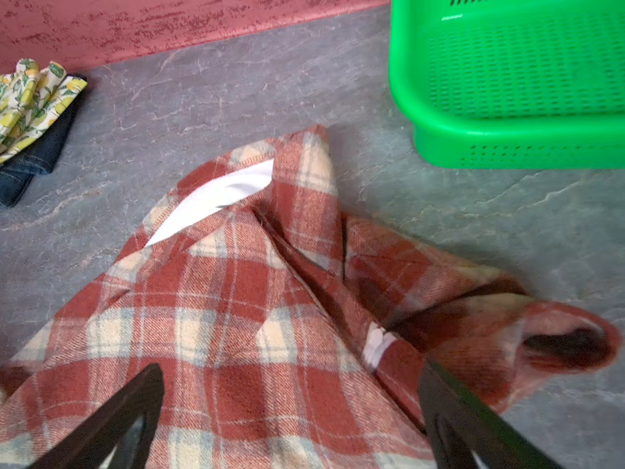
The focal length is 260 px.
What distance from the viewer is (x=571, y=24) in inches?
11.95

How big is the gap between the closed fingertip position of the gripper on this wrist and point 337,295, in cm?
11.3

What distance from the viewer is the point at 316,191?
0.23 meters

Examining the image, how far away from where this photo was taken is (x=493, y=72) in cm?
29.9

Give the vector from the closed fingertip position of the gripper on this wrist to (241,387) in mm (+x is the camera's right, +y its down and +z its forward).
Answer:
(-45, 64, 110)

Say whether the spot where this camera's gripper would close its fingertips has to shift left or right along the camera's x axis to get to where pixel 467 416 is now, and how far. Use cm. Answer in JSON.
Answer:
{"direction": "right", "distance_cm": 5.0}

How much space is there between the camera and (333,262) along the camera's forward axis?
22.3 centimetres

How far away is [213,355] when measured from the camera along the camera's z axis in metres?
0.21

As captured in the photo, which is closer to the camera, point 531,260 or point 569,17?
point 531,260

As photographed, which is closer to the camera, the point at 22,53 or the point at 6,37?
the point at 6,37

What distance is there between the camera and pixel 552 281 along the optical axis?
236mm

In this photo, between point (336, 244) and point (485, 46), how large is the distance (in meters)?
0.28

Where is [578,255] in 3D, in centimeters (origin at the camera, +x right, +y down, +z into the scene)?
(21.6, 1.5, 24.0)

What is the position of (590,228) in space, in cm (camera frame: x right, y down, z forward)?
(23.0, -0.5, 24.5)

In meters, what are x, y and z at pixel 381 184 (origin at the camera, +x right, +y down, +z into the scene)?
(0.070, -0.050, 0.286)

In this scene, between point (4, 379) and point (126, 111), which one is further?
point (126, 111)

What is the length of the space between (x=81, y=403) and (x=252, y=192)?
9.63 inches

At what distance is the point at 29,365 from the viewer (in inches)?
10.64

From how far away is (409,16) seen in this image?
0.740ft

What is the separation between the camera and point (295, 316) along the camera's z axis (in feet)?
0.67

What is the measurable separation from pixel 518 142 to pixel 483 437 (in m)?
0.17

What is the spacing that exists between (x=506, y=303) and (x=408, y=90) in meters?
0.16

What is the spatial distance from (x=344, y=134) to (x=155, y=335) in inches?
11.08

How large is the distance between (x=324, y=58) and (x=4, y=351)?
53.5cm

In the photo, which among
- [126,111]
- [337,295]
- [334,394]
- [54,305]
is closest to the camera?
[334,394]

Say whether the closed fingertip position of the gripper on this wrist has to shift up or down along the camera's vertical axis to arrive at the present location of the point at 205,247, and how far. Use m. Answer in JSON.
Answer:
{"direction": "up", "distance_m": 0.036}

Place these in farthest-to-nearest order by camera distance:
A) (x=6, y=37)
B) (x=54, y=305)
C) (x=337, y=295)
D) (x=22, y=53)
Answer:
(x=22, y=53), (x=6, y=37), (x=54, y=305), (x=337, y=295)
